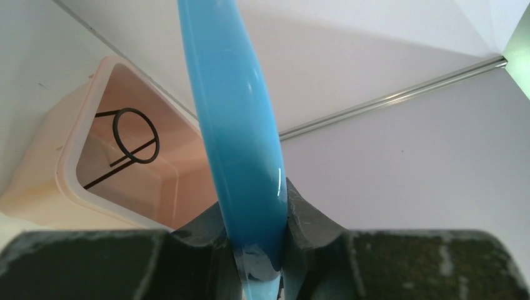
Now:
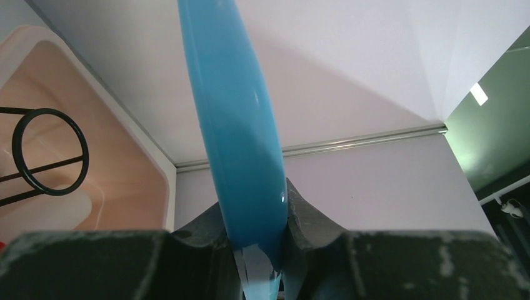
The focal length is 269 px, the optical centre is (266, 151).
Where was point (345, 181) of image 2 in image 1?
[396, 137]
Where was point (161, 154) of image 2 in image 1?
hidden
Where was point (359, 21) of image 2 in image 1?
out of view
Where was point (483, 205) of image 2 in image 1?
out of view
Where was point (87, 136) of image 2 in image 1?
[155, 124]
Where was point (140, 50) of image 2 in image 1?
[185, 54]
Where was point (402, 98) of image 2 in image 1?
[442, 39]
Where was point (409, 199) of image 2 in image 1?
[469, 143]
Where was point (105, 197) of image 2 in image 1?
[179, 173]
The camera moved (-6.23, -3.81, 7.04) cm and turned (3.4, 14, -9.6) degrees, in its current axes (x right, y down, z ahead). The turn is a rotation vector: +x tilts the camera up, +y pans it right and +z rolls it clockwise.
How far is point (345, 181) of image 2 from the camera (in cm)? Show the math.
Same point in image 1: (396, 137)
Lens distortion: small
Corrected for the turn = (396, 137) rotated by (-3.4, -14, 9.6) degrees = (322, 168)
Parallax in x = 322 - 345 = -23 px
Pixels from centre = 322 - 266 = 56 px
Depth = (focal length * move right - pixels from centre * move ahead) / parallax = (269 * (-6.23) - 56 * 7.04) / (-23) = (-1675.87 - 394.24) / (-23) = -2070.11 / (-23) = 90.0 cm
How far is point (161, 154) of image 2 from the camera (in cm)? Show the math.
Same point in image 1: hidden, so can't triangulate
Depth by eye ~ 81.3 cm
